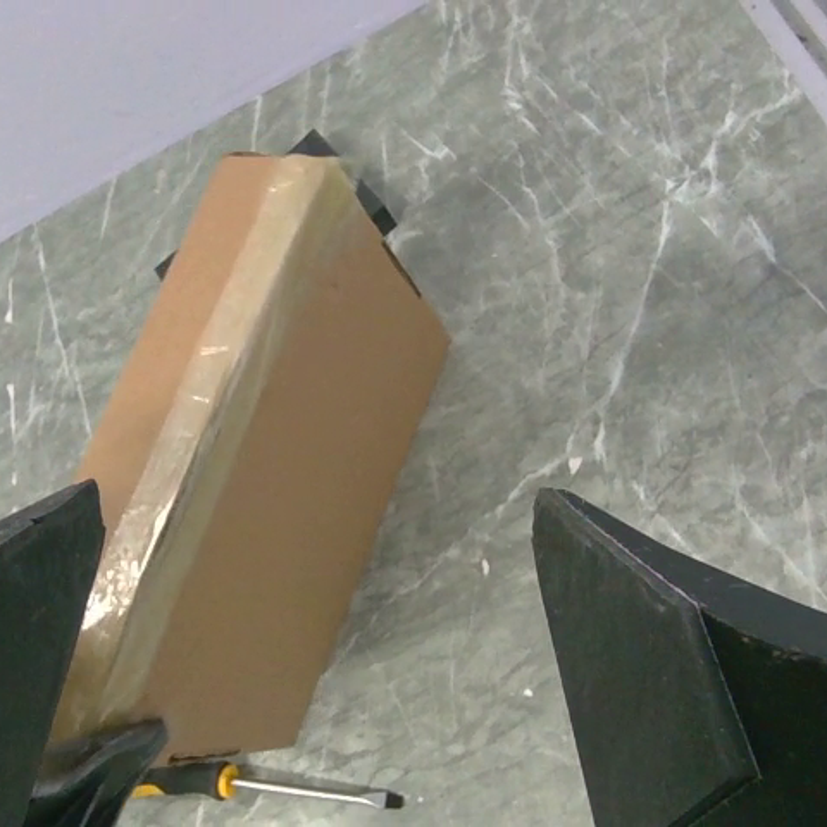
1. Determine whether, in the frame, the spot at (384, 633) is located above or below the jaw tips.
below
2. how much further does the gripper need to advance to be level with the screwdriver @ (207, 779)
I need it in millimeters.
29 millimeters
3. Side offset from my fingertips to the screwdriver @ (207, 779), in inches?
left by 2.8 inches
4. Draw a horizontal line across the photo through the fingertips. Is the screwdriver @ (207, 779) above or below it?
below
